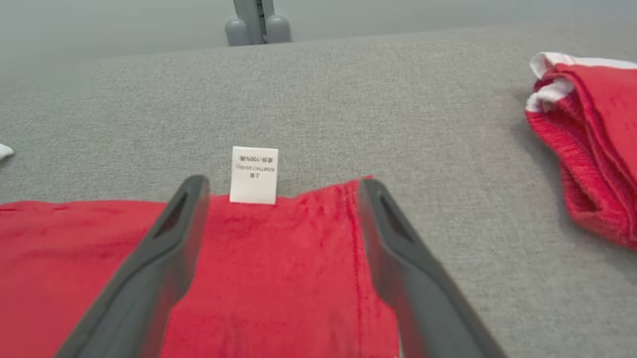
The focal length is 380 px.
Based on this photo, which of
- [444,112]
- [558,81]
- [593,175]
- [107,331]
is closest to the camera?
[107,331]

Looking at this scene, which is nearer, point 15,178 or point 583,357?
point 583,357

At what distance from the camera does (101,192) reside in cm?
24.3

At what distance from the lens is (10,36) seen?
2.116ft

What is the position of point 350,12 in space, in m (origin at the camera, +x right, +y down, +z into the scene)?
(0.053, -0.275, 0.623)

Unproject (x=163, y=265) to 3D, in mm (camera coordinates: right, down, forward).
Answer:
(-32, 18, 76)

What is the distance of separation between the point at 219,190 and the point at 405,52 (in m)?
0.210

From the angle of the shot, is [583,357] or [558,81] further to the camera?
[558,81]

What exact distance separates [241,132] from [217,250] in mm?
98

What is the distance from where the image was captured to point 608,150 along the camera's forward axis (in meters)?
0.203

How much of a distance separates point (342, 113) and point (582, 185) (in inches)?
5.89

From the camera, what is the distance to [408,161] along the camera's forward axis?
0.809 feet

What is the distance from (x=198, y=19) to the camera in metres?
0.630

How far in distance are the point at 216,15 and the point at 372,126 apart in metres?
0.479

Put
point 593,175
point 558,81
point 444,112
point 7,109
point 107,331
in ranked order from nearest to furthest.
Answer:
point 107,331 < point 593,175 < point 558,81 < point 444,112 < point 7,109

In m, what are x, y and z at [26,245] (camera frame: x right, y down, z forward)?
(-0.175, 0.040, 0.213)

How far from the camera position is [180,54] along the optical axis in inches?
14.77

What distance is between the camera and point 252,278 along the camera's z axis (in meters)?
0.198

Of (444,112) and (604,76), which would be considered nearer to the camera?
(604,76)

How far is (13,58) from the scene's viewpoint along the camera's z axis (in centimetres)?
68.0

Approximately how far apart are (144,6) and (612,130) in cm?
65.8

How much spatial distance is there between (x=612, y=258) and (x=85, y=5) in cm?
75.6

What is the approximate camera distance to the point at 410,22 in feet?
2.078
